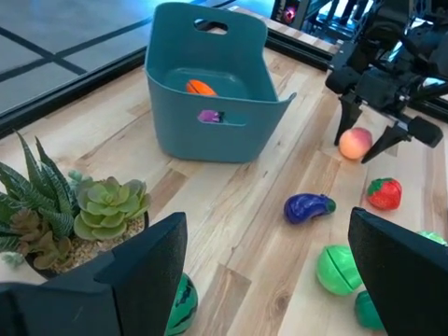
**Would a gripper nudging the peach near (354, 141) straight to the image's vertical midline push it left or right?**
left

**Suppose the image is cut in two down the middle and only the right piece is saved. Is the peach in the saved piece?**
yes

